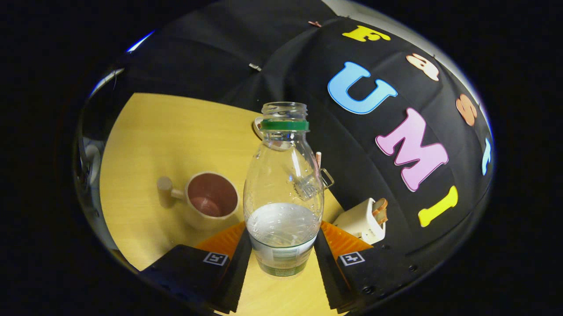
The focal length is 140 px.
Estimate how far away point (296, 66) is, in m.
0.761
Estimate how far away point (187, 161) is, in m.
0.306
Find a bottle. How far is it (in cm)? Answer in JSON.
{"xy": [284, 190], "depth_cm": 9.0}
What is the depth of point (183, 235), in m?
0.172
